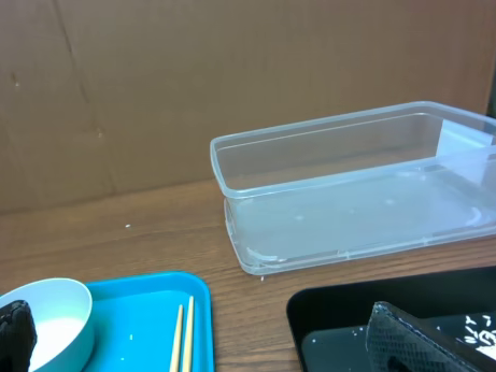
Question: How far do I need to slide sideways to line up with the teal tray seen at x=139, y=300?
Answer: 6.5 cm left

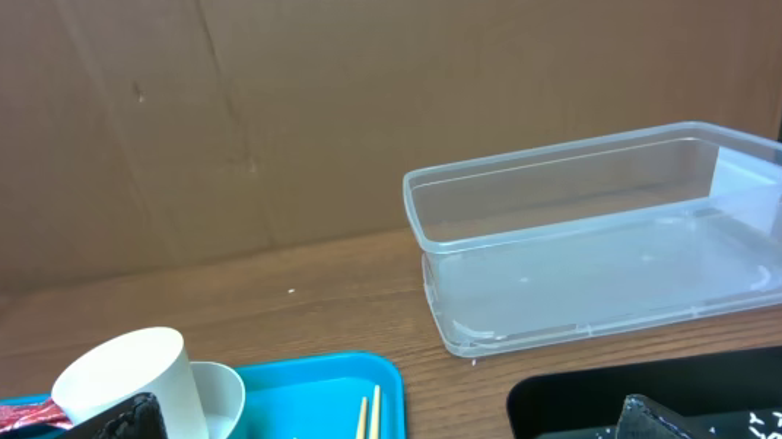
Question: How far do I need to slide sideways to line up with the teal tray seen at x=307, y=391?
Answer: 6.5 cm left

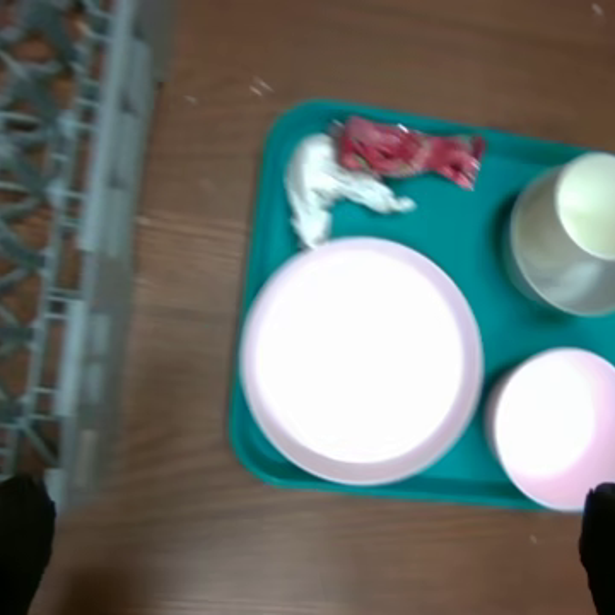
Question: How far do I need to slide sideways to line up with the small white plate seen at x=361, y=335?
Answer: 3.3 cm right

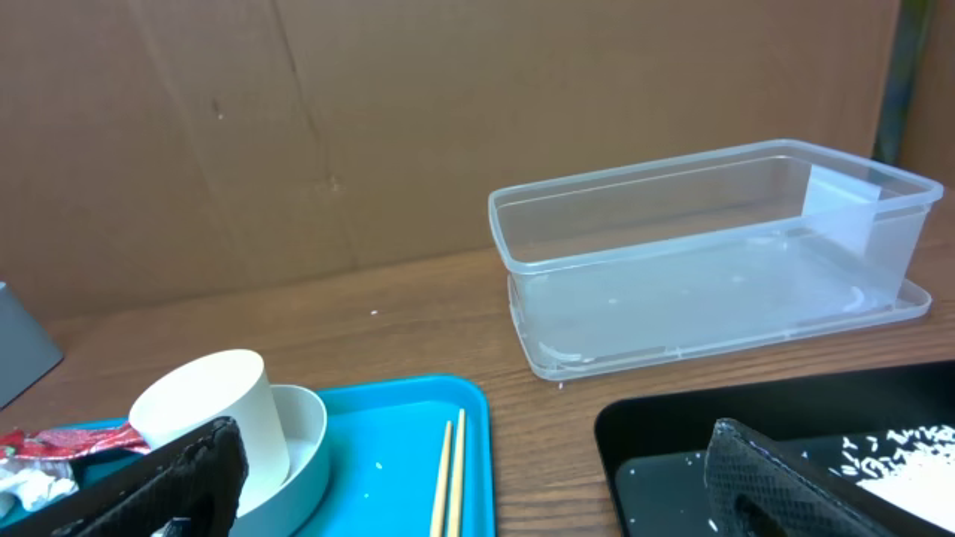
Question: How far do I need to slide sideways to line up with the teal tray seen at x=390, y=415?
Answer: 6.5 cm left

